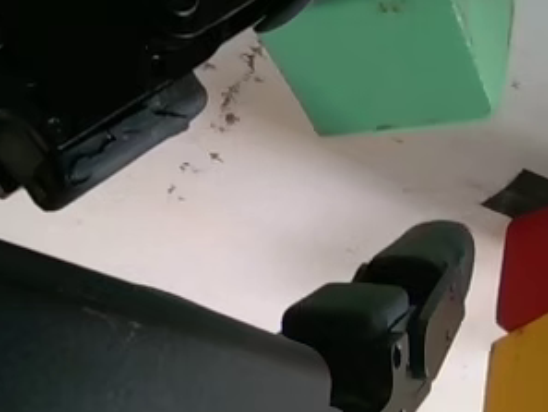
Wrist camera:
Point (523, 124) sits 0.241 meters from the camera.
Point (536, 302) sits 0.253 meters from the camera.
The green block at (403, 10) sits 0.152 meters from the camera.
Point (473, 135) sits 0.252 meters from the camera.
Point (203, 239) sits 0.366 meters from the camera.
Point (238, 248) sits 0.364 meters from the camera.
